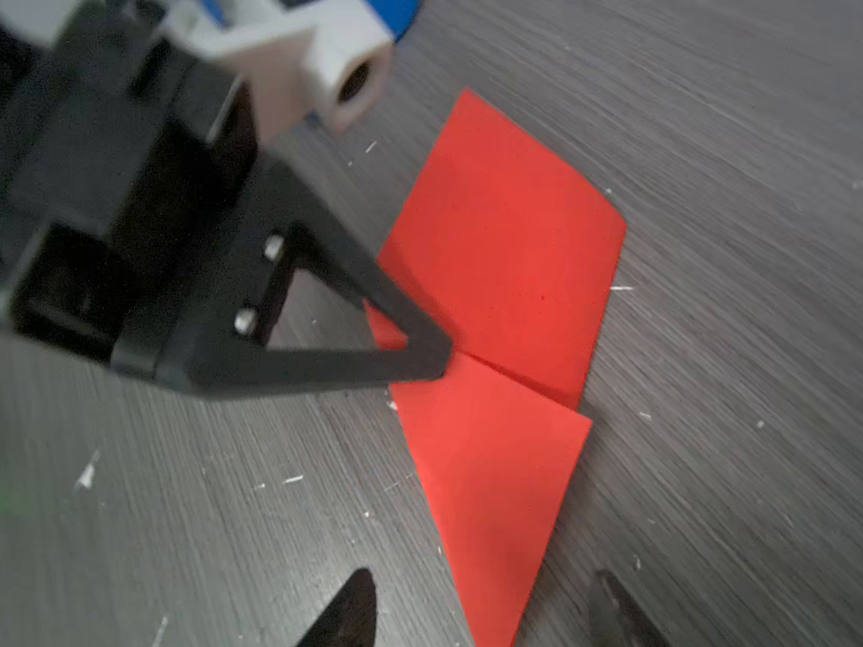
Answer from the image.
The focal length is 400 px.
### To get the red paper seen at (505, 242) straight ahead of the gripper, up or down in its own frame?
up

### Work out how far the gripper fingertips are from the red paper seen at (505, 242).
13.2 centimetres

